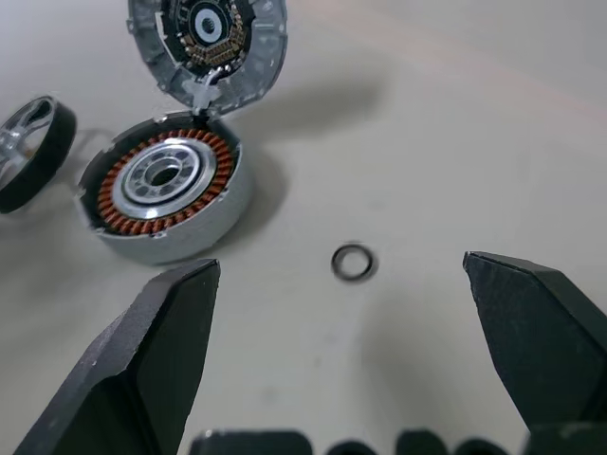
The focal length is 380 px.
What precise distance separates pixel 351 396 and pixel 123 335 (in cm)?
9.9

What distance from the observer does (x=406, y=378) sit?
5.30 inches

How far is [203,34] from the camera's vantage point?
19.7cm

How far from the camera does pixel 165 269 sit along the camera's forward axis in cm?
18.7

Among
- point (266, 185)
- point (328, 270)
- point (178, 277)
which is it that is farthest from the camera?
point (266, 185)

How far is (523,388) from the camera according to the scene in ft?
0.255

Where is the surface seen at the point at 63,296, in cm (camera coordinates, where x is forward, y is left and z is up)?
(18.9, 12.1, -3.7)

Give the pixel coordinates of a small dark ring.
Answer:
[354, 262]

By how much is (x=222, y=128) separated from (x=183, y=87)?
3.3 cm

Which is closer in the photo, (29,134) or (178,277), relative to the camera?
(178,277)

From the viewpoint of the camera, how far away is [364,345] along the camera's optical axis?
0.481ft

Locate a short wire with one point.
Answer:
(198, 89)

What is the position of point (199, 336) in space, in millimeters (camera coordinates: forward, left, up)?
(85, 23, -26)

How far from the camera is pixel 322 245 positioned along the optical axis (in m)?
0.179

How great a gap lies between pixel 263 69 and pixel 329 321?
0.130 meters

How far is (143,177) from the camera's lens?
19.6cm

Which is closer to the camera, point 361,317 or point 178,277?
point 178,277

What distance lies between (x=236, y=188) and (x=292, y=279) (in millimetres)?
51

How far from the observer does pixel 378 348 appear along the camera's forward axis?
0.145 meters
